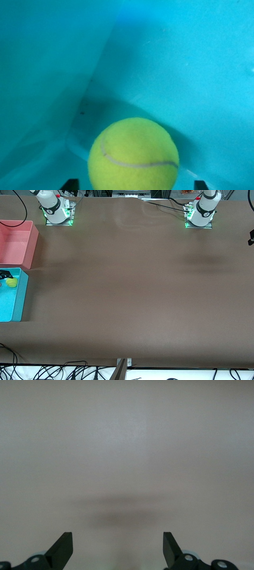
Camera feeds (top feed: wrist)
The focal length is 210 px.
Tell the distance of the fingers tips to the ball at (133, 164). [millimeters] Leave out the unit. 24
